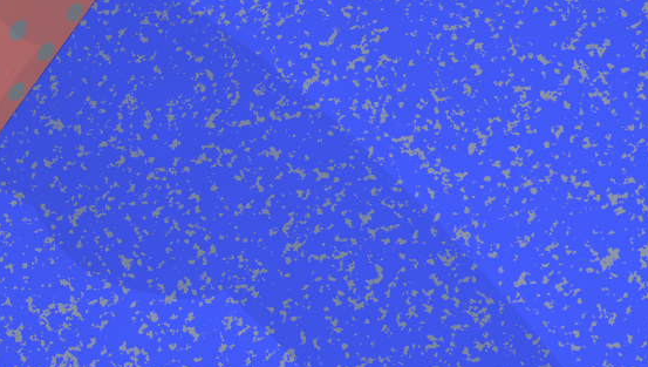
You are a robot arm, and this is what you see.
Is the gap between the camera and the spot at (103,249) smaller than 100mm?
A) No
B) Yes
A) No
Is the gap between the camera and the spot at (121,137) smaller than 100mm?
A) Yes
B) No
B) No
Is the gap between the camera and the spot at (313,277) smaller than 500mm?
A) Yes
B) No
A) Yes
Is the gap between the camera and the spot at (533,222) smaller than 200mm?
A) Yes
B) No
B) No
